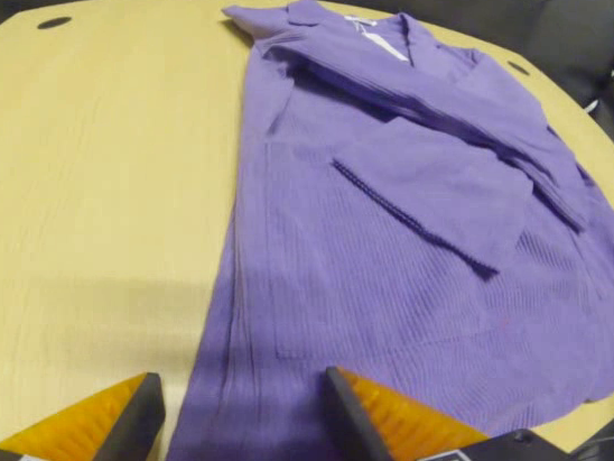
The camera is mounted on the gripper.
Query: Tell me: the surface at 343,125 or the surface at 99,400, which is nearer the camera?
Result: The surface at 99,400, I think.
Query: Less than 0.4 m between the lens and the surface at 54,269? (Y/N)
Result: Y
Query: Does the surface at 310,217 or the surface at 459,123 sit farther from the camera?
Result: The surface at 459,123, by depth.
